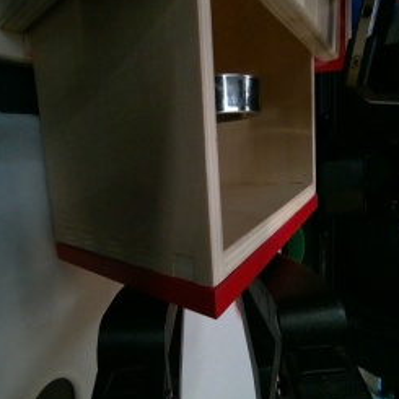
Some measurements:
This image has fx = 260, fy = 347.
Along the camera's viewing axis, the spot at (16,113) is 0.105 m out.
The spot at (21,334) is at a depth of 0.109 m.
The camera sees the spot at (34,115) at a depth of 0.110 m.
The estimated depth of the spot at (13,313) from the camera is 0.106 m.
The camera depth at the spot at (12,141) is 0.104 m.
